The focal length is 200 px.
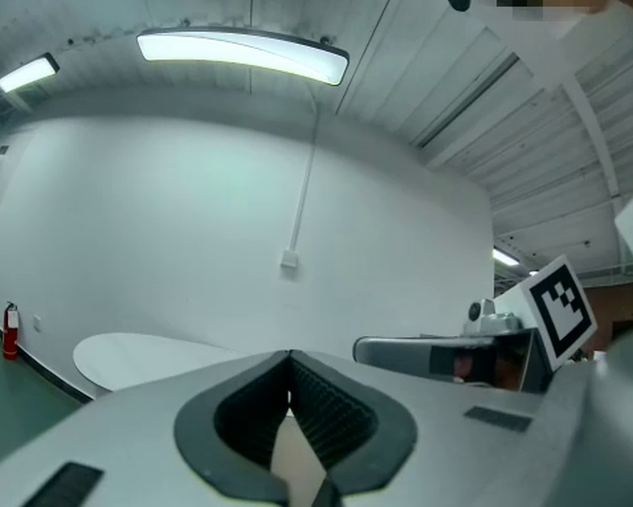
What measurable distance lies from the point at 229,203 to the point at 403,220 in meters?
1.173

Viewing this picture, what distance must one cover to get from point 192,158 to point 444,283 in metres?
1.996

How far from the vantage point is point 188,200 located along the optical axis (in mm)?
1034

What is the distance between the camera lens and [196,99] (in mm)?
1148

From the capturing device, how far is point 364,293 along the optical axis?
48.11 inches

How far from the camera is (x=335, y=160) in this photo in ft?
4.353

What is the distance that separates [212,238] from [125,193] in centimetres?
72.2

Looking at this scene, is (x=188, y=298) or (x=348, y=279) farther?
(x=348, y=279)

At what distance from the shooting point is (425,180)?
5.009ft

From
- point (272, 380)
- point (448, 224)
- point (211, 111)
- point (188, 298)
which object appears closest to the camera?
point (272, 380)

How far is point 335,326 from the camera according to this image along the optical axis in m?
1.141

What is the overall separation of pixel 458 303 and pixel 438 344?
1.732 m

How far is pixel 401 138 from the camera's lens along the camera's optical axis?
1549mm

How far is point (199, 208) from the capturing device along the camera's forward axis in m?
1.045

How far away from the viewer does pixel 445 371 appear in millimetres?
100

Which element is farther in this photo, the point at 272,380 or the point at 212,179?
the point at 212,179

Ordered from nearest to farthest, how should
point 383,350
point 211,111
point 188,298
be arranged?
point 383,350, point 188,298, point 211,111

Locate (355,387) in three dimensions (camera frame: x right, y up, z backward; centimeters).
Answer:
(1.5, -4.9, -6.5)

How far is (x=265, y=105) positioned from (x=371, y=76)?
789 mm

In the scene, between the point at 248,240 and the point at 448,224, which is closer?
the point at 248,240

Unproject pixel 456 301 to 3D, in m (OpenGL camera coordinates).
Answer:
(1.110, -0.372, -1.429)

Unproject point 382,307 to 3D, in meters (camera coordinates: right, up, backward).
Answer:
(0.420, -0.343, -1.240)

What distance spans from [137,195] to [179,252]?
51.6cm
